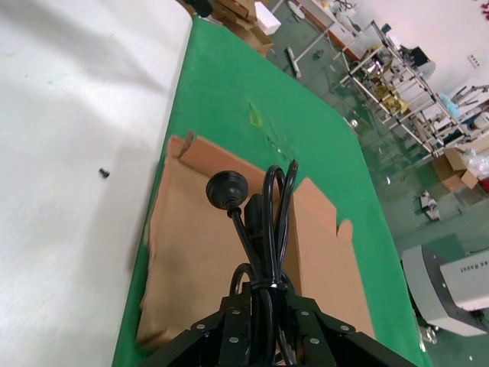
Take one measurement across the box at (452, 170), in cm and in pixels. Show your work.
True span: about 58.4 cm
Endpoints: (443, 155), (463, 187)
Span in pixels = sqrt((463 - 443)^2 + (187 - 155)^2) = 38 px
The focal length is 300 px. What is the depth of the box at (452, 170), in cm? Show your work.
Depth = focal length * true span / span in pixels = 300 * 58.4 / 38 = 461.1 cm
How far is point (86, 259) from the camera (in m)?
0.291
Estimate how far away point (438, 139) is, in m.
4.938
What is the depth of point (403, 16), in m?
4.304
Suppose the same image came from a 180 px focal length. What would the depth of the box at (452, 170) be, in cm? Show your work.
Depth = focal length * true span / span in pixels = 180 * 58.4 / 38 = 276.6 cm
